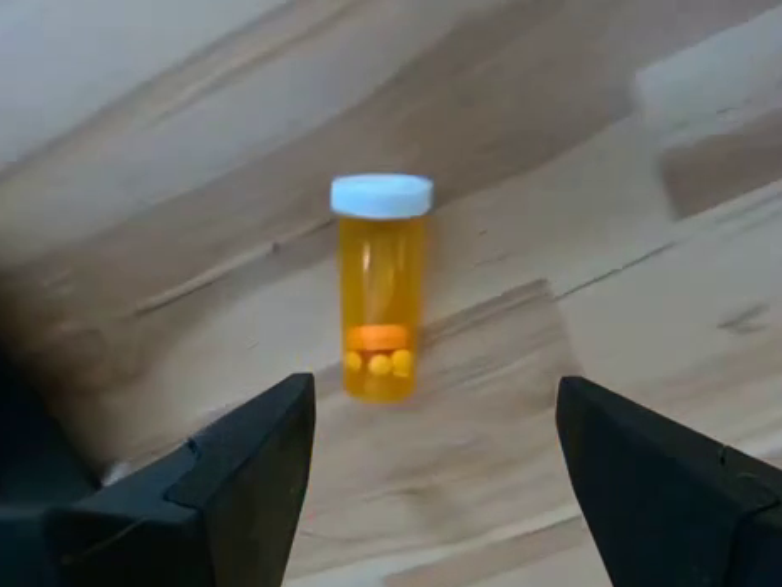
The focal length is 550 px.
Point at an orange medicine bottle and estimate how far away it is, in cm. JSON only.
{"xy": [380, 202], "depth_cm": 14.0}
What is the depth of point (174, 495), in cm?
6.0
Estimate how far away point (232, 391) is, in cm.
18.0
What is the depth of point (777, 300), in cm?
15.9
